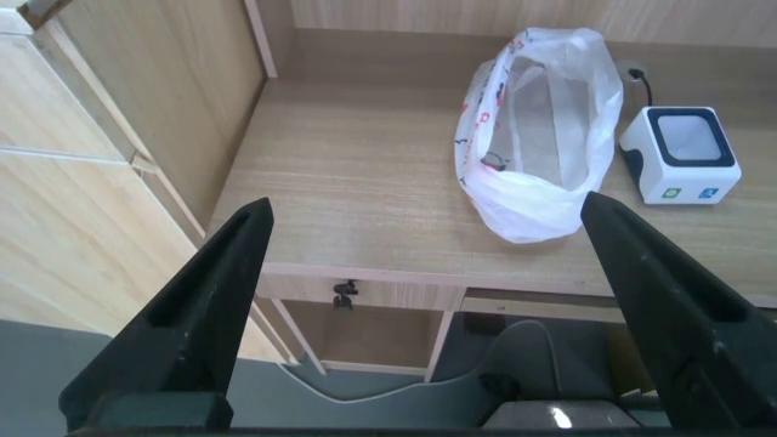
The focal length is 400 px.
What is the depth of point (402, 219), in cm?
49.7
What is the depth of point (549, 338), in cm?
114.0
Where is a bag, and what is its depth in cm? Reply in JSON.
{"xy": [540, 109], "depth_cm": 59.9}
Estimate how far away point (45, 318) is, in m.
1.014
